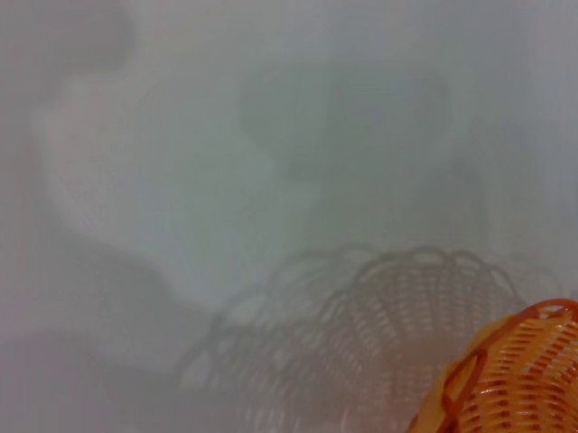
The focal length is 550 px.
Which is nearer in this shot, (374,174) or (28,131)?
(28,131)

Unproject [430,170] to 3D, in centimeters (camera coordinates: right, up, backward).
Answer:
(7.3, 2.4, -27.5)

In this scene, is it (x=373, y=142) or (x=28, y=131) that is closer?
(x=28, y=131)

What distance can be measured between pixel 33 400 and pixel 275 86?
0.140m

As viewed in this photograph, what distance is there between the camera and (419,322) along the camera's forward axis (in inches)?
10.52

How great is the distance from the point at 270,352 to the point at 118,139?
0.326ft

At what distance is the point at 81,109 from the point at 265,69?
0.074 m

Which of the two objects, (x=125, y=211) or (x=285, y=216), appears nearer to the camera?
(x=125, y=211)

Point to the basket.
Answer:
(506, 378)

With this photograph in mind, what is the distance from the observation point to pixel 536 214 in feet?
1.077

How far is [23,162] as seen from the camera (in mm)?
166

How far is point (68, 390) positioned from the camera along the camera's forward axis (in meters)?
0.173

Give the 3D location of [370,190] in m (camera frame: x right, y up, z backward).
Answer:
(0.040, 0.013, -0.251)

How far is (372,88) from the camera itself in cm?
25.2

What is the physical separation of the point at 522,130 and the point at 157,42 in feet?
0.733

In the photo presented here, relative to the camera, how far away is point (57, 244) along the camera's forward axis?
172 millimetres

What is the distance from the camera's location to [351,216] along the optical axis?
0.244 metres

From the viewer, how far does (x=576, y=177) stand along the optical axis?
35.7 cm
